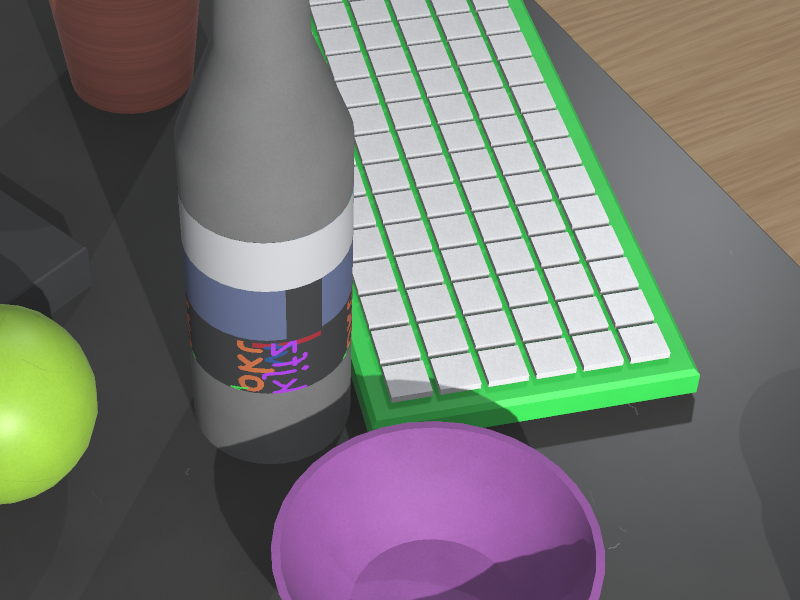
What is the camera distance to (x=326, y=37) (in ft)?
2.77

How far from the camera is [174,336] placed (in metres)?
0.73

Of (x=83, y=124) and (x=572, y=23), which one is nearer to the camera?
(x=83, y=124)

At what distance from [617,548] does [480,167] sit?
0.19 metres

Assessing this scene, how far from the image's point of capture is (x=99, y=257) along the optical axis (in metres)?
0.77

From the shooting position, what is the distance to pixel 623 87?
6.173ft

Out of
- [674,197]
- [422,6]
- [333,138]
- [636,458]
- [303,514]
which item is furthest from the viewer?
[422,6]

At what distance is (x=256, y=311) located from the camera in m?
0.63

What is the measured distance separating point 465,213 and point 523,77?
0.301ft

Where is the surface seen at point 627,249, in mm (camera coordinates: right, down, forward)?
(94, -21, 758)

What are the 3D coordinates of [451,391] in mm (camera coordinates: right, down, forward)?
(20, 35, 699)

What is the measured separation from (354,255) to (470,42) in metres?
0.15

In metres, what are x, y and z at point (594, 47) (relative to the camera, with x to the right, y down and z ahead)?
(0.203, -0.264, 1.926)

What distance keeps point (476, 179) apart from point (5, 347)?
0.23 metres

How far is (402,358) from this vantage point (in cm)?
70.8

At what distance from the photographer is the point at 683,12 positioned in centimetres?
197.3

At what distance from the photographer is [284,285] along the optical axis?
624 mm

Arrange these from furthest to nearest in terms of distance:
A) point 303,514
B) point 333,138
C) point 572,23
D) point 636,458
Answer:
point 572,23 → point 636,458 → point 303,514 → point 333,138

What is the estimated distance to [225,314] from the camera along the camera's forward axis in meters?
0.64

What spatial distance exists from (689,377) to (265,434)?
16.6cm

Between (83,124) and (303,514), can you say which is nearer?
(303,514)

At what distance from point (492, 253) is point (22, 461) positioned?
216 mm
